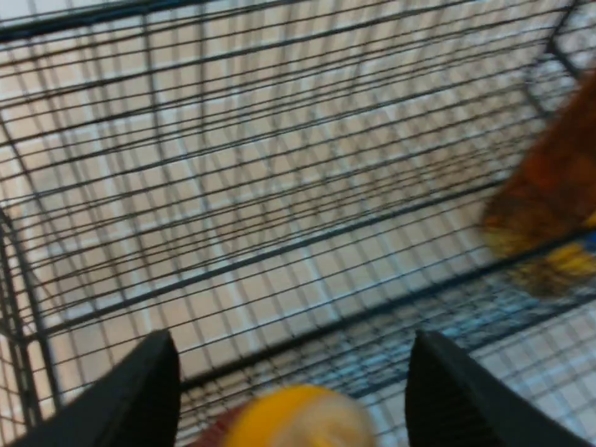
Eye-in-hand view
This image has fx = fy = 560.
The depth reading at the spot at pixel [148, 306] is 30.2 cm.
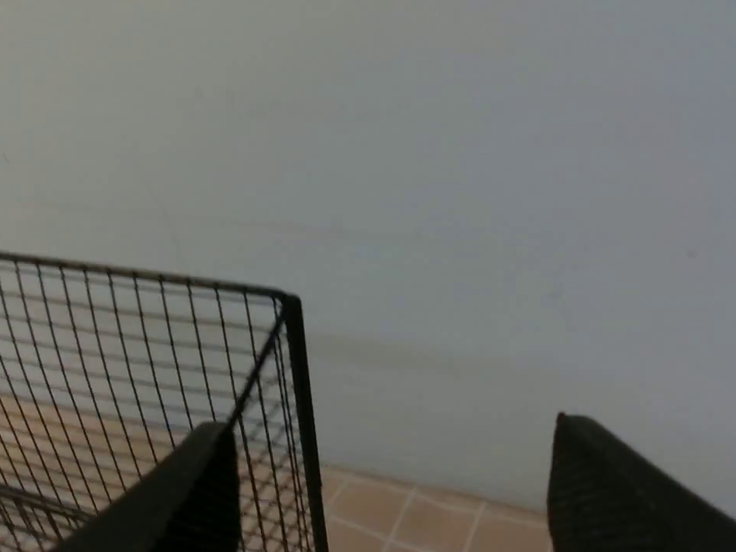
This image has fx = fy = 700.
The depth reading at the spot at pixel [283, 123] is 41.6 cm.
